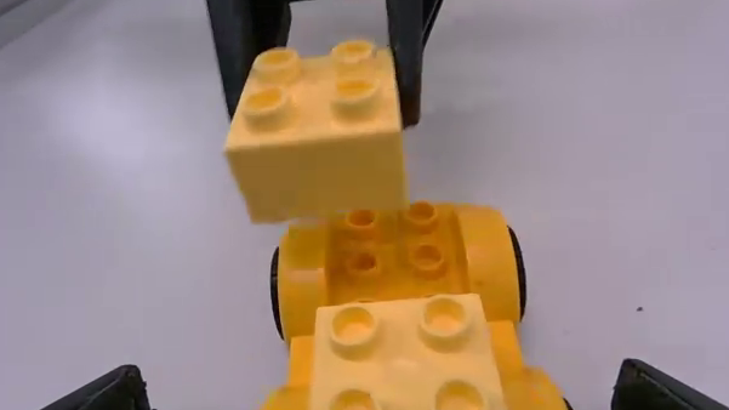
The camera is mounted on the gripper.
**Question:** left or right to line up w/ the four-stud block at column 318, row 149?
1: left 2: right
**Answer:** 1

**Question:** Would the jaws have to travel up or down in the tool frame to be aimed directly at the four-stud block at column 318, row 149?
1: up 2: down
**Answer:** 1

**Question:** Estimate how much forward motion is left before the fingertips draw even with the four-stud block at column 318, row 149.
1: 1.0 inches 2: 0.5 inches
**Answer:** 2

